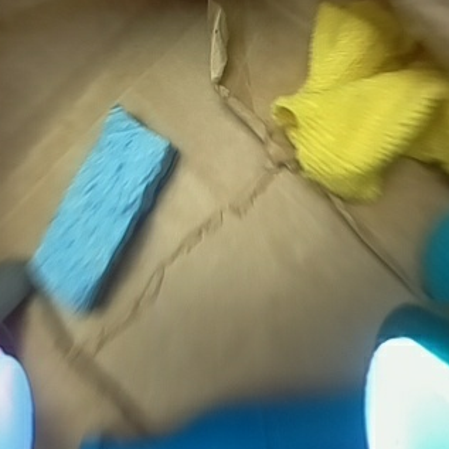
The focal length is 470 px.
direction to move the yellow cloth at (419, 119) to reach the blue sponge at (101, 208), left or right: left
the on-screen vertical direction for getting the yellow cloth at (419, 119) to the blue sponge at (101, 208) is down
